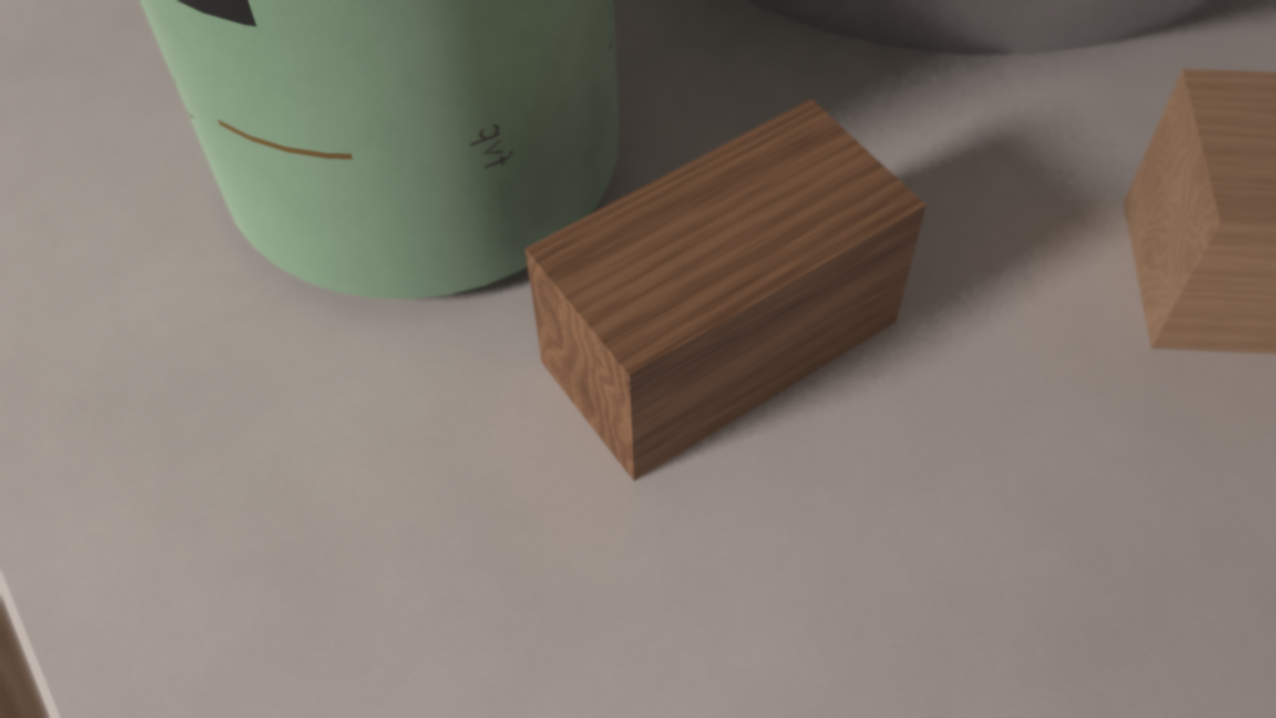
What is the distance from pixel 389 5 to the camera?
19.9 centimetres

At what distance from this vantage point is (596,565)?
232 millimetres

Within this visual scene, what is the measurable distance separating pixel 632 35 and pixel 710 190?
92 mm

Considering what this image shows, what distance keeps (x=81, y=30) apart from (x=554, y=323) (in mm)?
165

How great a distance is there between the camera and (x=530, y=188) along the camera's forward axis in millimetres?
247

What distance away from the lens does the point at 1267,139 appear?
9.26 inches

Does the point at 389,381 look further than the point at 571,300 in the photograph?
Yes

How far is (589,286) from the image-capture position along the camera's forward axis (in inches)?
8.75

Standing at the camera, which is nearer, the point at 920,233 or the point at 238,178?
the point at 238,178

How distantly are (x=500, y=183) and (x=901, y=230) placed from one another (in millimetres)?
75

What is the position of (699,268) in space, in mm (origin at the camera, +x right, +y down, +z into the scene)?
(11, -16, 224)

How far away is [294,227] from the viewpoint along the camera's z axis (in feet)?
0.809

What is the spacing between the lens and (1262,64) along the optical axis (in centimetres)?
30.2

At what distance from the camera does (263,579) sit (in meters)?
0.231

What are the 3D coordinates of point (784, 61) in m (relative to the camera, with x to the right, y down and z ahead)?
(0.035, -0.071, 0.305)

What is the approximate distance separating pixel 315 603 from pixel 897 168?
15.5 centimetres

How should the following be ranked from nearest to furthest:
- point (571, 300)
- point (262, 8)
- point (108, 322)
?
1. point (262, 8)
2. point (571, 300)
3. point (108, 322)

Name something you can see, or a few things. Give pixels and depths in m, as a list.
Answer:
- block (722,283): 0.222 m
